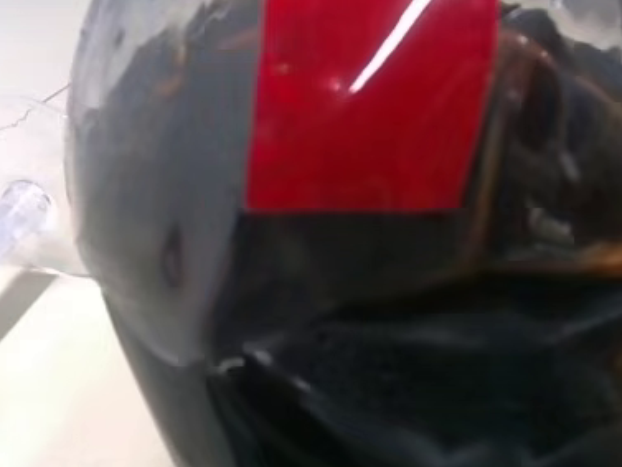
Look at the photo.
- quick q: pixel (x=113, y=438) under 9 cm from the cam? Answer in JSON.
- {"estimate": false}
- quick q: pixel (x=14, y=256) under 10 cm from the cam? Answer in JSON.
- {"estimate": false}
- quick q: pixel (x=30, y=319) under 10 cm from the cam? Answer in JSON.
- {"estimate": false}
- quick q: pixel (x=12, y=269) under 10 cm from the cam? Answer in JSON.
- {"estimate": false}
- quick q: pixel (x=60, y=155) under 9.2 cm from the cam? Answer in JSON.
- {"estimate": false}
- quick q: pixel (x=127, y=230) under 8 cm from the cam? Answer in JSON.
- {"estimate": false}
